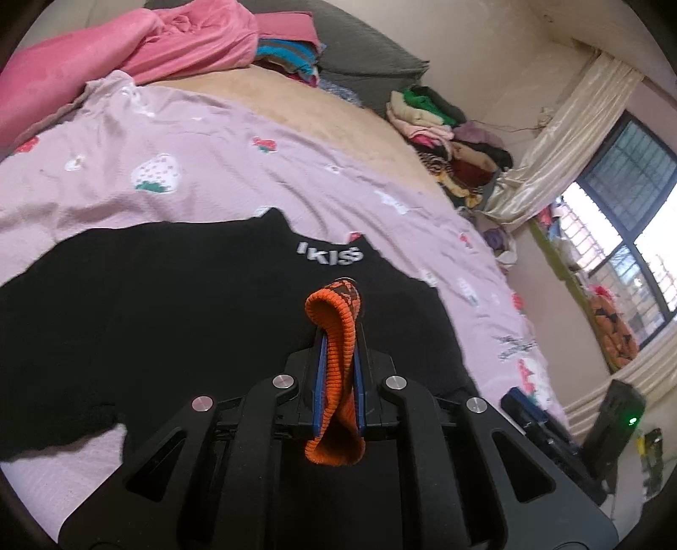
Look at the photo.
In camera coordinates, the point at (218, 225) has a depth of 235 millimetres.
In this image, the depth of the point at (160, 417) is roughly 110 millimetres.
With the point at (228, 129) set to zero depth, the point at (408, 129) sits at 1096 millimetres.
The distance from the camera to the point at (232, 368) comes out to 161 millimetres.
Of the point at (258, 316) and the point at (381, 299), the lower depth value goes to the point at (258, 316).
